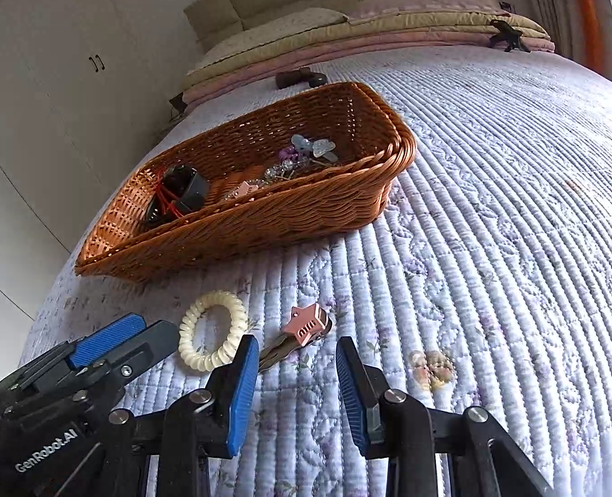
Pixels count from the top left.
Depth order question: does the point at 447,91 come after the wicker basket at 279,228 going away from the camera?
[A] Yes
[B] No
[A] Yes

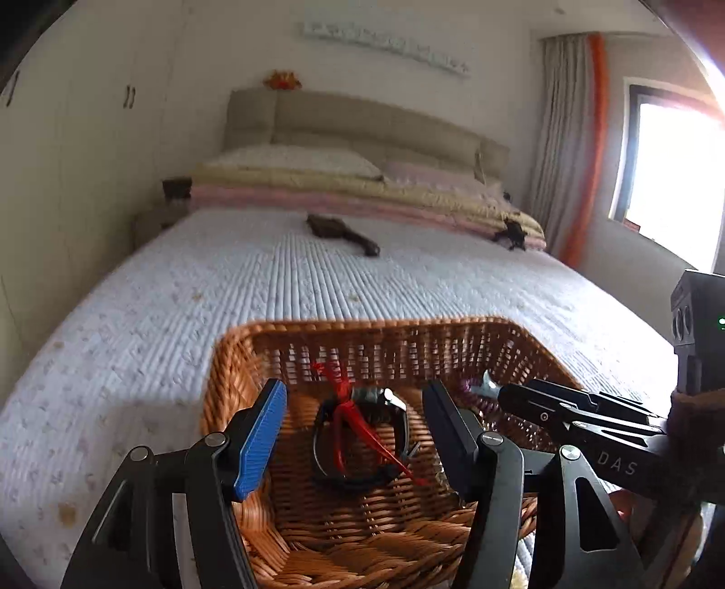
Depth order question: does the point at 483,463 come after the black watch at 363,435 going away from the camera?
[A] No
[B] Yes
[A] No

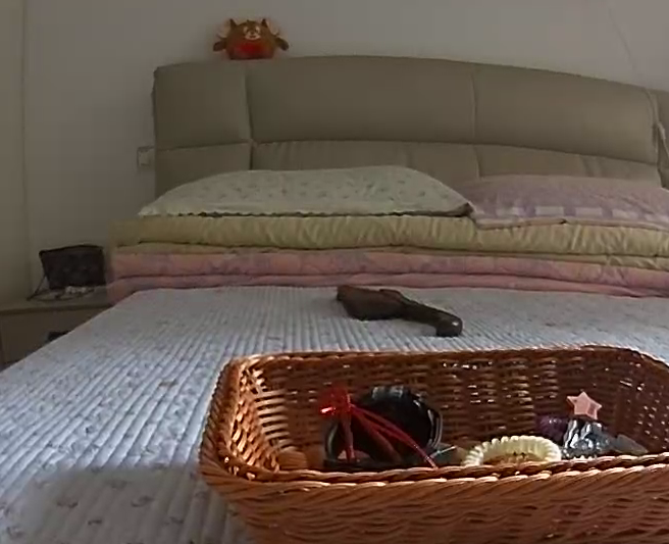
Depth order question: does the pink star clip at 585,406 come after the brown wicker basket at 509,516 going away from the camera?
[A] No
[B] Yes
[B] Yes

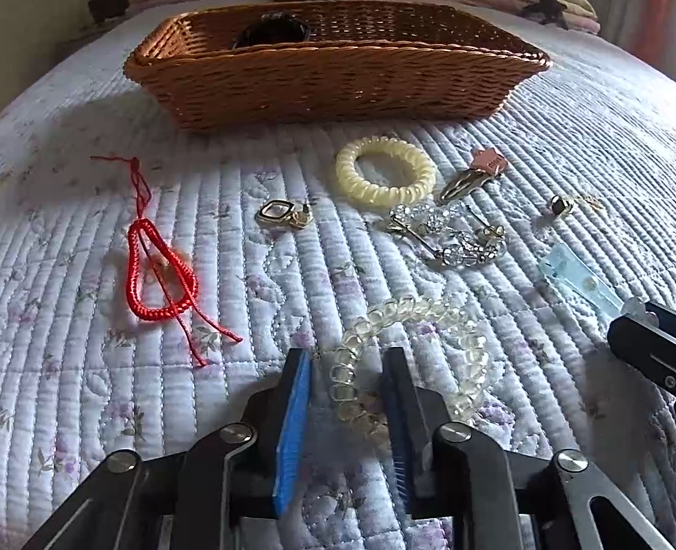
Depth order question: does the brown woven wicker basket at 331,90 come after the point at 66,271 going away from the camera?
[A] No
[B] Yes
[B] Yes

